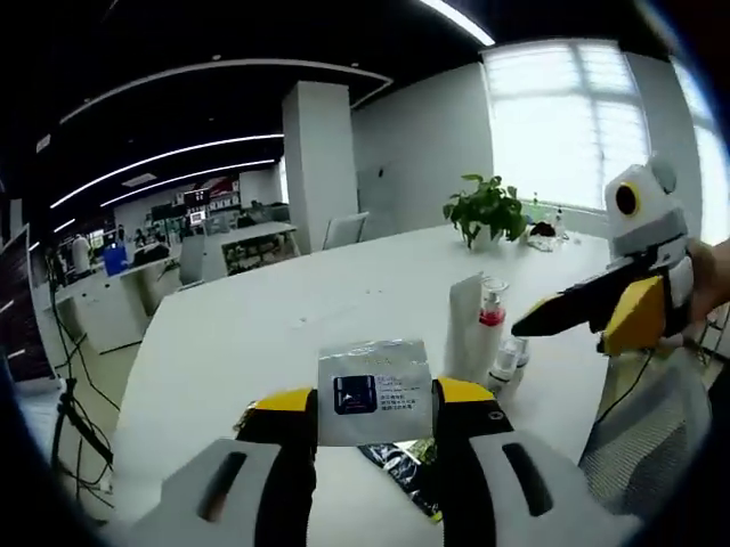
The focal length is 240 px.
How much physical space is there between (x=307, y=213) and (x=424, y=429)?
2.913 m

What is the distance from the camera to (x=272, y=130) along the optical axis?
4.118 metres

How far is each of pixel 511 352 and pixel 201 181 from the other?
6.764 meters

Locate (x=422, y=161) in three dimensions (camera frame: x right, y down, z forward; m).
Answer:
(0.670, -1.434, 2.829)

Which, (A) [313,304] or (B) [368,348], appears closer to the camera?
(B) [368,348]

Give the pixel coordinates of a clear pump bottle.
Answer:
[493,313]

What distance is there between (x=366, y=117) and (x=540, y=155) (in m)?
2.777

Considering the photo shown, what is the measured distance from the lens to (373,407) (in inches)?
3.90

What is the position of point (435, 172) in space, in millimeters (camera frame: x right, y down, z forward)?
(800, -1239, 2740)

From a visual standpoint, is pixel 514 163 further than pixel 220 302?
Yes

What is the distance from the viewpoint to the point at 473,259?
0.890m

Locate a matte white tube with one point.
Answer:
[465, 325]

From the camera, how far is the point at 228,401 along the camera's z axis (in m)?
0.304

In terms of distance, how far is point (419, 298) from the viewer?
2.039 feet

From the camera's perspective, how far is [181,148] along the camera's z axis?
3.091 meters

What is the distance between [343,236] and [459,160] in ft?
6.245

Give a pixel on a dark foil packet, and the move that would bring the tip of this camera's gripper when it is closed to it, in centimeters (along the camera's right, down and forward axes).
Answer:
(400, 467), offset (3.7, 16.9, 8.0)

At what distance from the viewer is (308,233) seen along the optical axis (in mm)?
2881

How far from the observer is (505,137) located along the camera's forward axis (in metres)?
1.923

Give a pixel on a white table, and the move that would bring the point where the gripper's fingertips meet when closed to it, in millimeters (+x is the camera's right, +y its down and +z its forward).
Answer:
[250,331], offset (-288, 91, 396)

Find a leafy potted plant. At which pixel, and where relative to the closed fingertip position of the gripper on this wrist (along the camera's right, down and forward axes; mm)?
(488, 212), offset (468, -287, 726)

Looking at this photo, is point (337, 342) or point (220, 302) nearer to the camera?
point (337, 342)
